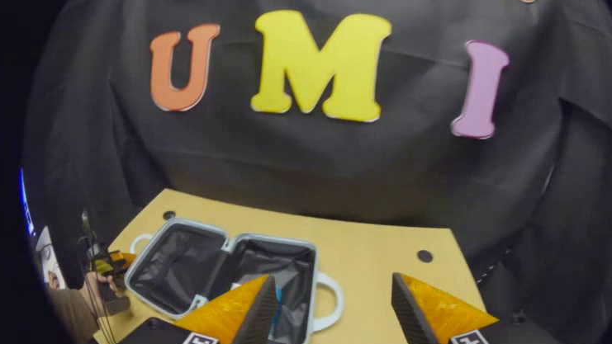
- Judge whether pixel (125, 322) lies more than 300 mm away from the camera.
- Yes
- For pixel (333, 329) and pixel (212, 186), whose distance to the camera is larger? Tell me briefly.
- Pixel (212, 186).
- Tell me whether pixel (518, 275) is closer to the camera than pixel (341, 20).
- No
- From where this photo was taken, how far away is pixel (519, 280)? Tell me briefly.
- The camera is 844 mm from pixel (519, 280).
